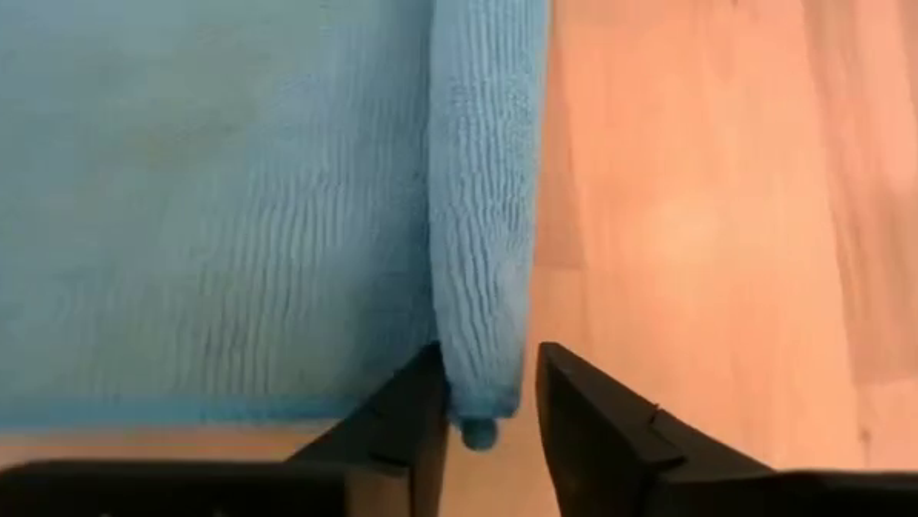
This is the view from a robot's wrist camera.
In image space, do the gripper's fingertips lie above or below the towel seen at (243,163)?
Below
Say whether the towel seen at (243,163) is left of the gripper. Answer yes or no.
Yes
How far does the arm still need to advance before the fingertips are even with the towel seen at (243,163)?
About 1.0 centimetres
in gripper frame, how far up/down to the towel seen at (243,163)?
Up 4.3 centimetres
